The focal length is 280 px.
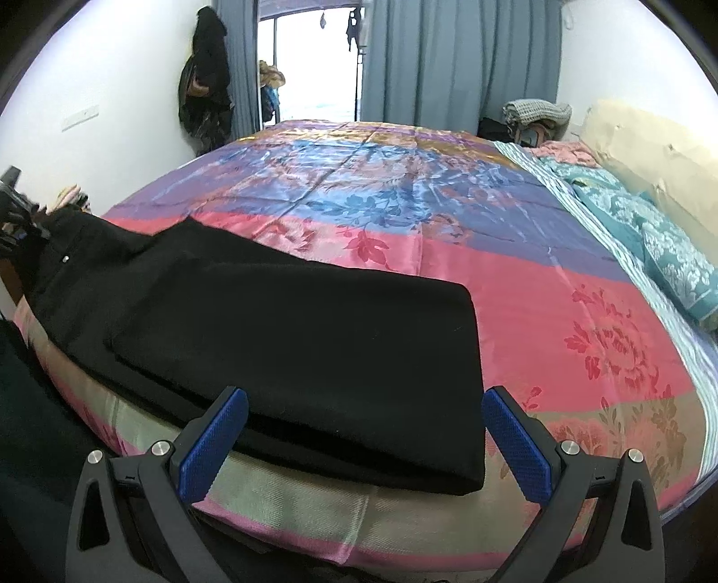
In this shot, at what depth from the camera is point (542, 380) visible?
7.22 inches

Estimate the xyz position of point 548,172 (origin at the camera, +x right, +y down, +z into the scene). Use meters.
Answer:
(0.814, -0.591, 0.890)

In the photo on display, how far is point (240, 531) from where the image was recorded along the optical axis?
0.11m

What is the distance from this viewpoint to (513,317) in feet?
0.79

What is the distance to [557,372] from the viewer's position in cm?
18.7

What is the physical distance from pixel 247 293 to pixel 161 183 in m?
0.74

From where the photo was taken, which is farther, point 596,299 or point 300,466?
point 596,299

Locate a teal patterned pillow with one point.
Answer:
(664, 242)

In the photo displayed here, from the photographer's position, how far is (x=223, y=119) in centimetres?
187.2

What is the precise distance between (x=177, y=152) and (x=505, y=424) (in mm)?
2911

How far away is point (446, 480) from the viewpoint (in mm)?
124

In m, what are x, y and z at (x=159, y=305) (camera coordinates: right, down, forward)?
(-0.186, -0.002, 0.206)

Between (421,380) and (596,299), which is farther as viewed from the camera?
(596,299)

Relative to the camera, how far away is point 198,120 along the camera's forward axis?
174.6 cm

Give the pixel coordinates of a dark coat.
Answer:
[207,76]

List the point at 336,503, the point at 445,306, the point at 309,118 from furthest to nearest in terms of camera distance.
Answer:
the point at 309,118 > the point at 445,306 > the point at 336,503

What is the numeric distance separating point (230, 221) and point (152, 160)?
2.30 m

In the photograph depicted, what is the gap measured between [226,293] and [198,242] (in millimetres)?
127

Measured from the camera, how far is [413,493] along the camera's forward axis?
0.13m
